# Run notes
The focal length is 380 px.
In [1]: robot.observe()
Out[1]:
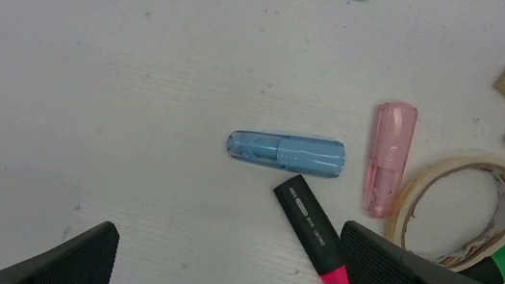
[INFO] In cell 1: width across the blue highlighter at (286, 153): 25 millimetres
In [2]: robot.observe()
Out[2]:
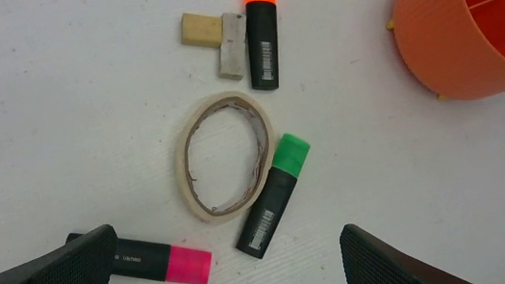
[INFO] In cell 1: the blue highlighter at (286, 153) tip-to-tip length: 86 millimetres
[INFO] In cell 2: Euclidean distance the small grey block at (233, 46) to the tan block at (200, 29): 30 millimetres
